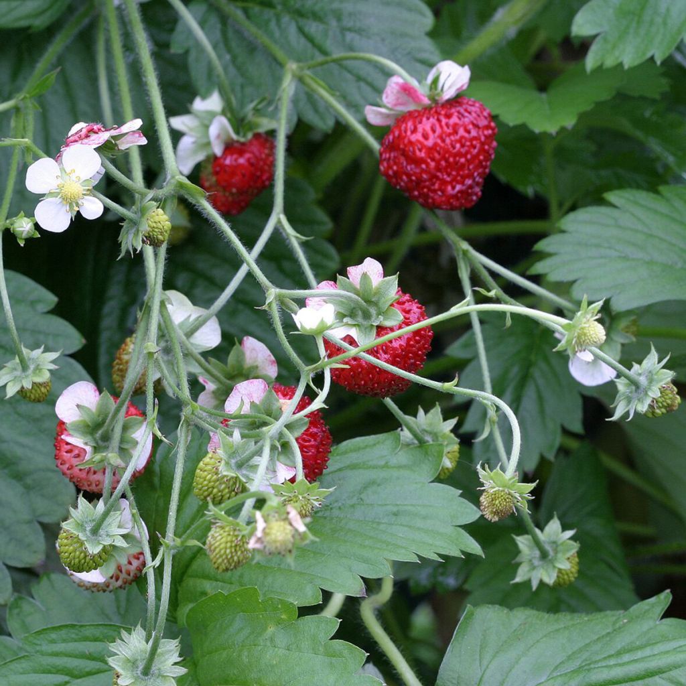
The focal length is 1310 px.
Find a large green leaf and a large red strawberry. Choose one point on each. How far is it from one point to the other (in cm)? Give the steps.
Large green leaf: at (342, 526), depth ≈ 18.1 cm
Large red strawberry: at (435, 139), depth ≈ 19.8 cm
Gap across the image ≈ 5.8 cm
Depth gap = 19.8 - 18.1 = 1.7 cm
Straight-line distance = sqrt(gap across the image^2 + depth gap^2) = sqrt(5.8^2 + 1.7^2) = 6.0 cm
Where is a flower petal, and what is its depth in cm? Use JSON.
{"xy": [402, 94], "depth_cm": 20.4}
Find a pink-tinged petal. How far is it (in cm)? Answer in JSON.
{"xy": [591, 370], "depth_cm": 19.2}
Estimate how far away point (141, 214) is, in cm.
17.0
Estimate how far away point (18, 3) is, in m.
0.222
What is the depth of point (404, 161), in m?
0.200
